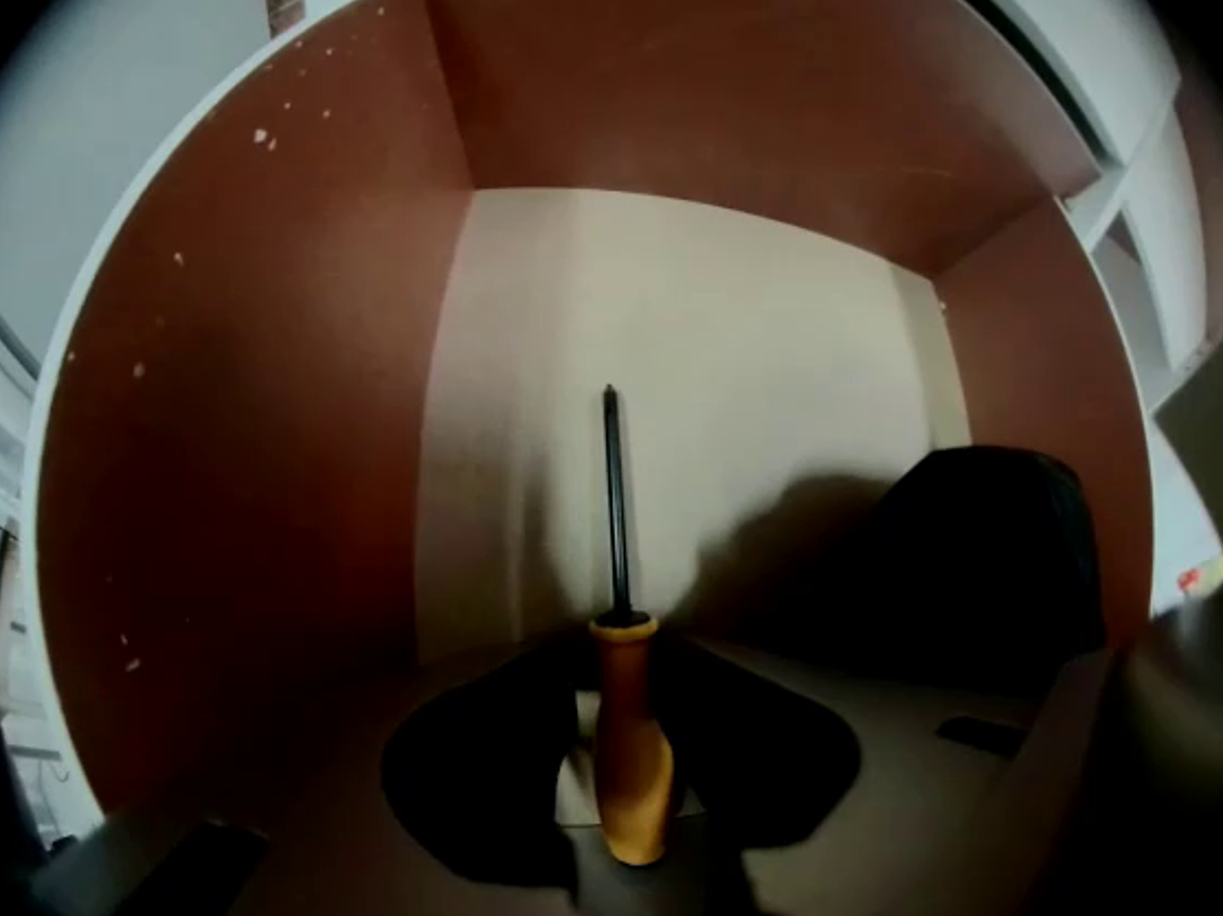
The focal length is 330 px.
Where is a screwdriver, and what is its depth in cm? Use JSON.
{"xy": [633, 752], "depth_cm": 9.0}
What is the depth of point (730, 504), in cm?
10.8
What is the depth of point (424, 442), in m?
0.100
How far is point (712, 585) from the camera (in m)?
0.104
